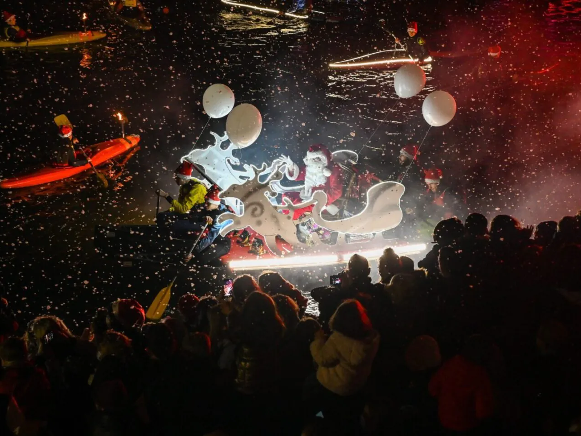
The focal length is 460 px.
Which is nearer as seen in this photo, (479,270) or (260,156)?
(479,270)

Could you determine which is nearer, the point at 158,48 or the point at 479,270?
the point at 479,270

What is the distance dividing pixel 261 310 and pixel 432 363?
1.04 metres

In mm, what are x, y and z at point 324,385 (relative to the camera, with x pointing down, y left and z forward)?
(932, -187, 2579)

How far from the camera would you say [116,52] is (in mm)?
14355

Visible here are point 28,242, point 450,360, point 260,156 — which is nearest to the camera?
point 450,360

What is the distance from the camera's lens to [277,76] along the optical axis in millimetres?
14565

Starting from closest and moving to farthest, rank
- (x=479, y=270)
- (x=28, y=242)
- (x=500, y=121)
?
(x=479, y=270)
(x=28, y=242)
(x=500, y=121)

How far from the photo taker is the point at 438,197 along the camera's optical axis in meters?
7.76

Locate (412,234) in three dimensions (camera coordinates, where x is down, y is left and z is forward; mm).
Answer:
(265, -1966, 7509)

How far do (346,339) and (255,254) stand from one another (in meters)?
4.22

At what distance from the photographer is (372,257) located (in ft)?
23.2

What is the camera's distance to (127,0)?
593 inches

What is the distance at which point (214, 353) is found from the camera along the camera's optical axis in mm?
2840

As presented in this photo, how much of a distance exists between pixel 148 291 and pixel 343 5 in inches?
621

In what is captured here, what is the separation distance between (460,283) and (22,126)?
11.2 metres

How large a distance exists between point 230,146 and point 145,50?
32.4ft

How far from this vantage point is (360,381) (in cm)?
251

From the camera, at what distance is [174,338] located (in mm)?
2771

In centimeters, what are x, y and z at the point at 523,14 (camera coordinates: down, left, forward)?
(-792, -910, 1820)

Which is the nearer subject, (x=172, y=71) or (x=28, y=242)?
(x=28, y=242)

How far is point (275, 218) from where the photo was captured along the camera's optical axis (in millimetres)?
6267

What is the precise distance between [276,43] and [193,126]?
5399 millimetres
